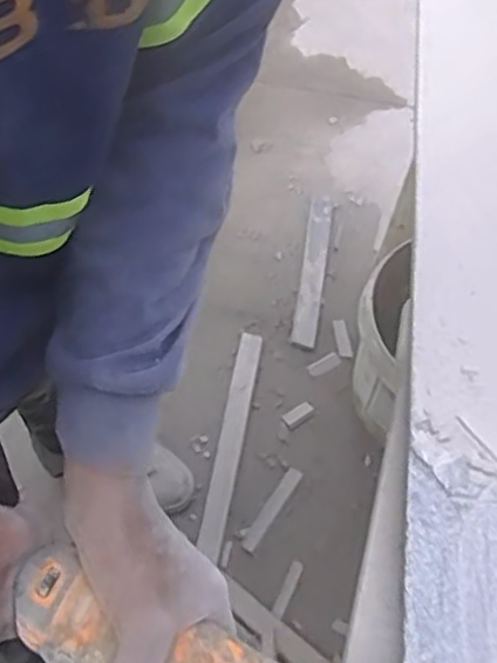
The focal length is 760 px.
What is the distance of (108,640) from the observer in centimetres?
41.1

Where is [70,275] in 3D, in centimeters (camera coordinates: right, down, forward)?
(-9.7, -3.1, 40.3)

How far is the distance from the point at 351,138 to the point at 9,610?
1.421 m

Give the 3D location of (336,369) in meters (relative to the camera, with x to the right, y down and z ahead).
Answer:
(0.152, 0.063, 1.433)

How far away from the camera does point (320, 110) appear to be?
1706mm

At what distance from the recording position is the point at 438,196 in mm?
663

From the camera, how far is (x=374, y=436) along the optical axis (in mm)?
1359

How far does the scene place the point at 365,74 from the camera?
1765 millimetres

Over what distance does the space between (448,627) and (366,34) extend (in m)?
1.571

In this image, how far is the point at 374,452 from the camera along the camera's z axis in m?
1.350

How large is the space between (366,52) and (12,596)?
5.389 feet

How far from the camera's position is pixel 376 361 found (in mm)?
1148

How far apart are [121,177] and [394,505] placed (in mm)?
333

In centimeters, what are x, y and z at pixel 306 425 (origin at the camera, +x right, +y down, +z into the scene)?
(9.3, 15.9, 138.2)

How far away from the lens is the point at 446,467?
0.564 metres

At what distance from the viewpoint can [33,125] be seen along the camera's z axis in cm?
28.4
